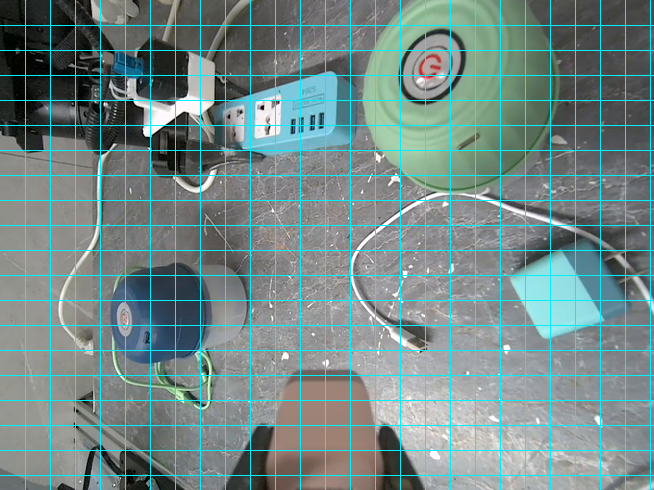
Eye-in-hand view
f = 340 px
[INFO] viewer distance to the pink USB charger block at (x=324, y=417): 3 inches
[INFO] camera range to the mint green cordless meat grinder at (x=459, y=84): 6 inches
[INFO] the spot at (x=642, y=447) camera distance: 8 inches
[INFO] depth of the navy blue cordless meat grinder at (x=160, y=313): 12 inches
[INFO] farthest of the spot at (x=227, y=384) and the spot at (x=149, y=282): the spot at (x=227, y=384)
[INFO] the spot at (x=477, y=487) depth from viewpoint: 10 inches
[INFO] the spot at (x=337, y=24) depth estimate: 12 inches
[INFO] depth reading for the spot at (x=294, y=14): 14 inches
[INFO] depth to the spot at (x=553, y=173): 9 inches
